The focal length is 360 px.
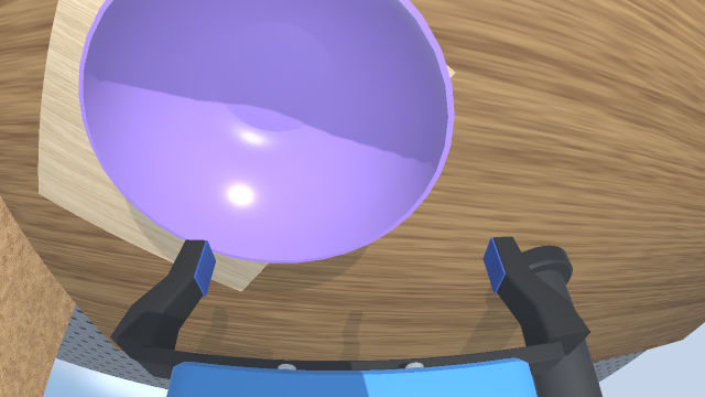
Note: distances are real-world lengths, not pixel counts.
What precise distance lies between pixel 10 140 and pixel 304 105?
300 millimetres

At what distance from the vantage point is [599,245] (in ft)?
1.14

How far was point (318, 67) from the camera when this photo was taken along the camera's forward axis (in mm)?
210

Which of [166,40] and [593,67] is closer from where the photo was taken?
[166,40]

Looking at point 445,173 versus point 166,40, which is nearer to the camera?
point 166,40

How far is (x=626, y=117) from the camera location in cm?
23.3

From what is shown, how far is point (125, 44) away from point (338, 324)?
39.6 cm

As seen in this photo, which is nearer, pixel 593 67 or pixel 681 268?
pixel 593 67

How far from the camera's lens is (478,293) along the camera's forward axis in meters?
0.40

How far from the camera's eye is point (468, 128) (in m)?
0.25

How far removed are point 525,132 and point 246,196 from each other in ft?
0.69

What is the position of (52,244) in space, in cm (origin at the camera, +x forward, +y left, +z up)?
(34.4, 37.8, -5.8)

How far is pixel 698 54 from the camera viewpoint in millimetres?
184

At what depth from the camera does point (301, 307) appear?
1.365 feet

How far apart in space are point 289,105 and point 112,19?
124 millimetres

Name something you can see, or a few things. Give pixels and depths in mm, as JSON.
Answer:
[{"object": "bowl", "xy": [268, 119], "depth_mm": 235}]

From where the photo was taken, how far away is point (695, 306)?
1.755 feet

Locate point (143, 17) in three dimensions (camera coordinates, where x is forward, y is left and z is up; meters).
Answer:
(0.148, 0.107, 0.093)
